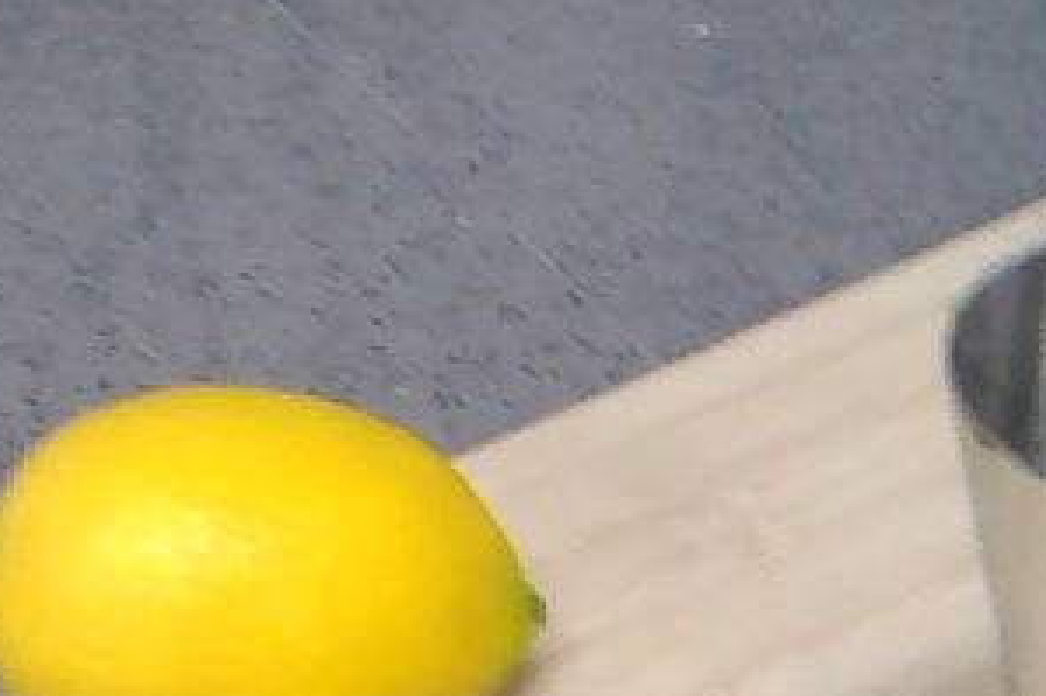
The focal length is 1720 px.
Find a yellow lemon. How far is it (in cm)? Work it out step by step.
Position in the image: (229, 585)
Edge pixels: (6, 689), (471, 487)
Size in pixels = √((471 - 6)² + (689 - 487)²) = 507 px
Physical size ≈ 7.7 cm
Depth = focal length × physical size / size in pixels = 1720 × 7.7 / 507 = 26.1 cm
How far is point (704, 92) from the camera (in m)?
0.460
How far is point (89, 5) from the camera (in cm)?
52.7
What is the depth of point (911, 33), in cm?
46.9
